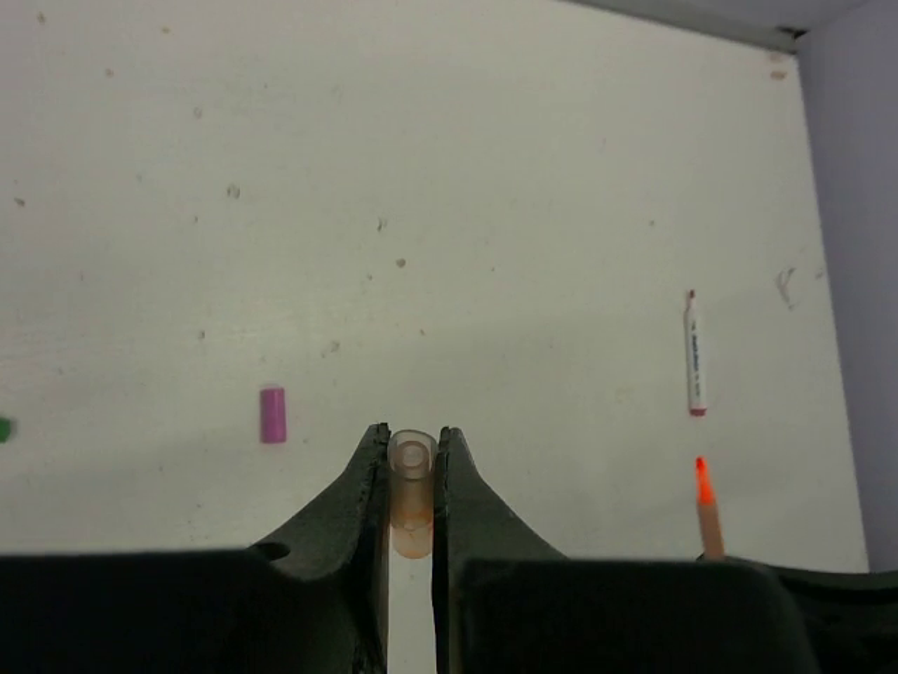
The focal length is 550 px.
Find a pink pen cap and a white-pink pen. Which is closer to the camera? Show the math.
Pink pen cap: pixel (272, 399), depth: about 30.6 cm
White-pink pen: pixel (693, 340), depth: about 49.0 cm
Comparison: 30.6 < 49.0
Answer: pink pen cap
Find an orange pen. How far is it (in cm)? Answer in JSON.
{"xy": [709, 518], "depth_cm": 48.8}
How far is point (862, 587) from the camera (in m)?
0.27
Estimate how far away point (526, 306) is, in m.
0.41
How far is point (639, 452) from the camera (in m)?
0.45
